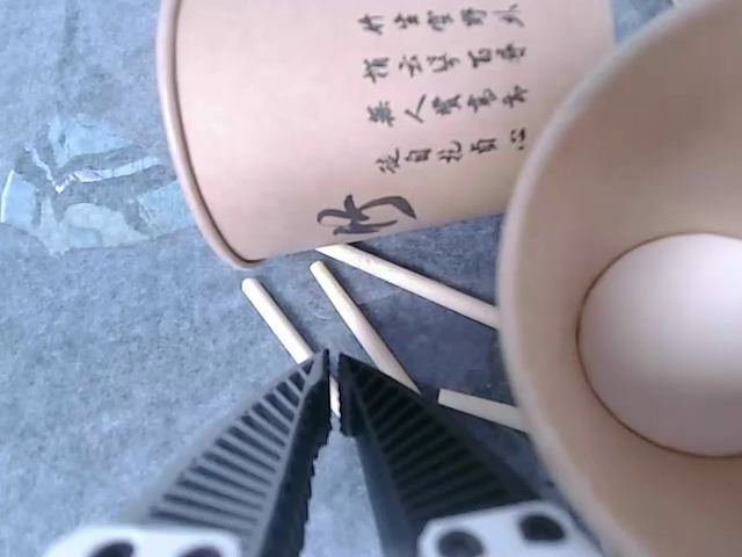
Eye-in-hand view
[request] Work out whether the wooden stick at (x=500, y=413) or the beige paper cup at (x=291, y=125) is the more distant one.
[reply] The wooden stick.
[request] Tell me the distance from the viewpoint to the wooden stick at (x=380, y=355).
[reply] Roughly 15.4 cm.
